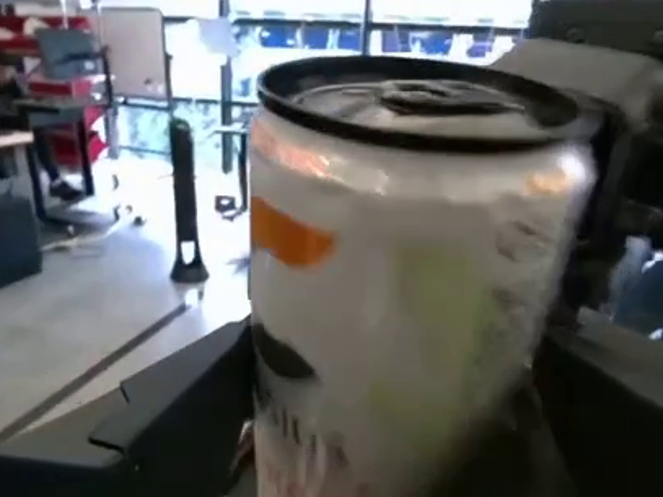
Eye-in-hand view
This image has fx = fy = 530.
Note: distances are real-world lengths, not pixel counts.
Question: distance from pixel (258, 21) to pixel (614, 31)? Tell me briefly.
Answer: The 3D distance between pixel (258, 21) and pixel (614, 31) comes to 424.5 cm.

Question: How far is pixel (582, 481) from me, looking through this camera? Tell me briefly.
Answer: Pixel (582, 481) lies at roughly 8.7 cm from the camera.

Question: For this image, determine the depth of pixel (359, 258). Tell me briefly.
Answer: The distance from the camera to pixel (359, 258) is 7.3 cm.

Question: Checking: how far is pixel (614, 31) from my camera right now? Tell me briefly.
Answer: In camera coordinates, pixel (614, 31) has a depth of 18.4 cm.

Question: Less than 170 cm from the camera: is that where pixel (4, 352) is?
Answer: no

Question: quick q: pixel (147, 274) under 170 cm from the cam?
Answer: no

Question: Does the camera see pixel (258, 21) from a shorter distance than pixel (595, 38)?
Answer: no

